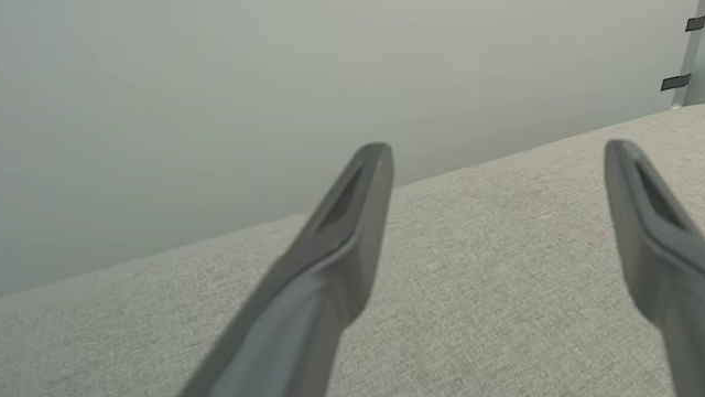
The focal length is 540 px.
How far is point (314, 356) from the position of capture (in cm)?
7.5

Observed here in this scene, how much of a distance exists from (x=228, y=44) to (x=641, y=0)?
51.0 centimetres

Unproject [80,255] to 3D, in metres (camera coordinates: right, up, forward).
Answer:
(-0.241, -0.048, 0.559)

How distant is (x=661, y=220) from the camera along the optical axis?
0.08m

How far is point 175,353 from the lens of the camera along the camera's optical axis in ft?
0.89

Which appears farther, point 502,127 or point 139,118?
point 502,127

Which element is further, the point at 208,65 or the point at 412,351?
the point at 208,65

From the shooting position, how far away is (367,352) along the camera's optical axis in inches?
10.15

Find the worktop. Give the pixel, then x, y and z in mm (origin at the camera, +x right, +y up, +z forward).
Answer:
(490, 385), at (60, -81, 236)

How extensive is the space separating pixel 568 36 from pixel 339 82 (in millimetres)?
295

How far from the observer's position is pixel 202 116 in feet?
1.71

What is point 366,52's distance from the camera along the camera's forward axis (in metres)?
0.54

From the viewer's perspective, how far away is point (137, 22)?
1.515 ft

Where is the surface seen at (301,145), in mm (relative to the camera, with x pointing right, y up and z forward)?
(-50, 56, 568)

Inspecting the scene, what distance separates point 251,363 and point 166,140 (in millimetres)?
485

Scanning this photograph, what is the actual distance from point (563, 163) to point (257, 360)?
1.288 ft

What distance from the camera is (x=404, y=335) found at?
0.868 feet

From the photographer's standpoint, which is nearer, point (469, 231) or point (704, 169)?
point (469, 231)
